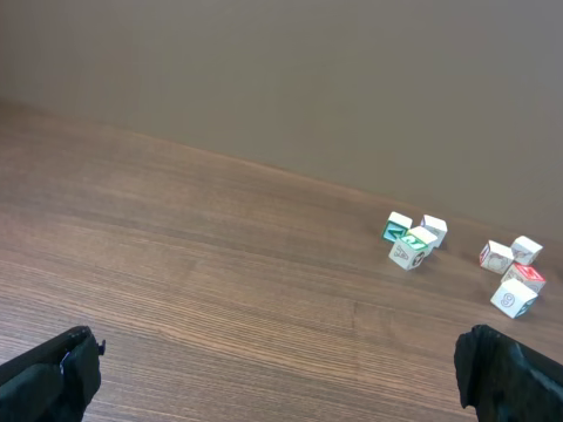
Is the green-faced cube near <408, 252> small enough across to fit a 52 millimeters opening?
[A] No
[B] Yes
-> [B]
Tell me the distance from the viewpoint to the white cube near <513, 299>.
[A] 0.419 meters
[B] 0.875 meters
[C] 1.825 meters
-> [A]
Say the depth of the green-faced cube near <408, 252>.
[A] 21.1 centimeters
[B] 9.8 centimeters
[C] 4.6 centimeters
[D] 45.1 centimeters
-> [D]
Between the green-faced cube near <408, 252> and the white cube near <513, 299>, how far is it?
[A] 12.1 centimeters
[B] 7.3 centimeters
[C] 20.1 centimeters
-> [A]
